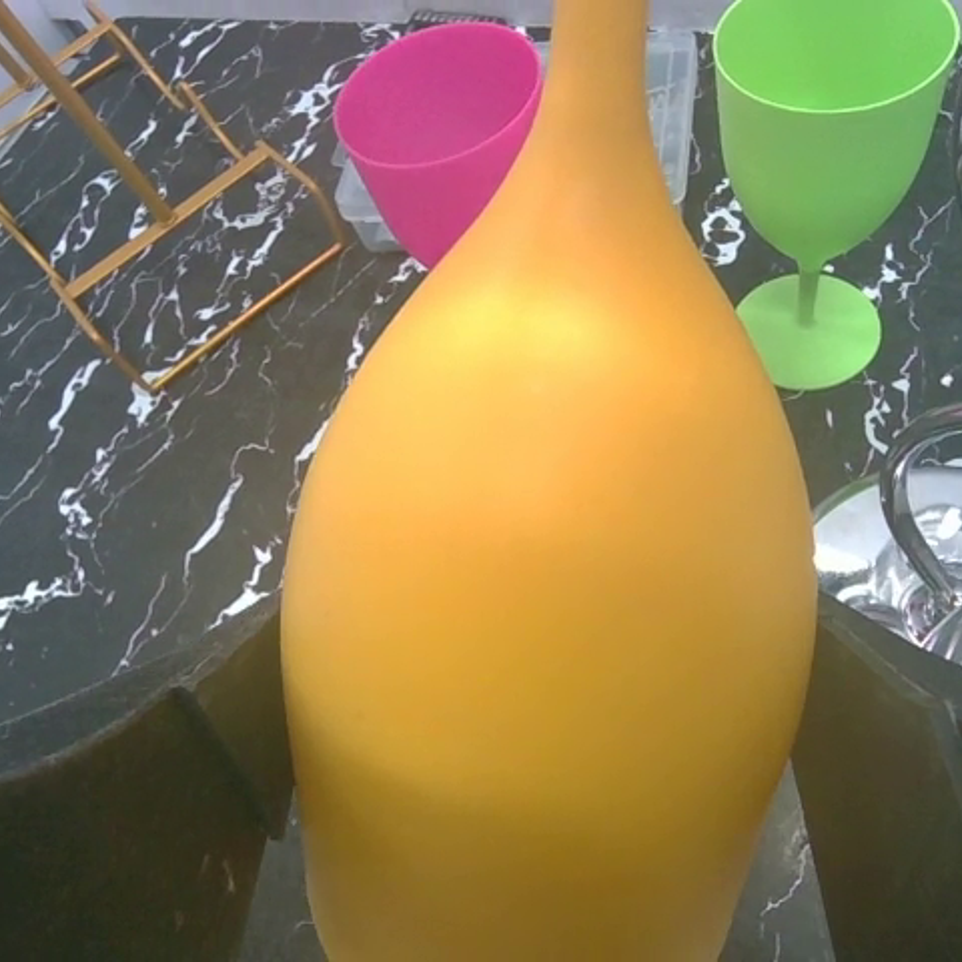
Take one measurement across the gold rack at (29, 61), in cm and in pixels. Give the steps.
Actual size ≈ 17.1 cm
Edge pixels: (8, 230), (191, 87)
Apparent size = √((191 - 8)² + (230 - 87)²) = 232 px
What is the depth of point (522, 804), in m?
0.09
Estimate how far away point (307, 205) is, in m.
0.57
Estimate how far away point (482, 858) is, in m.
0.10
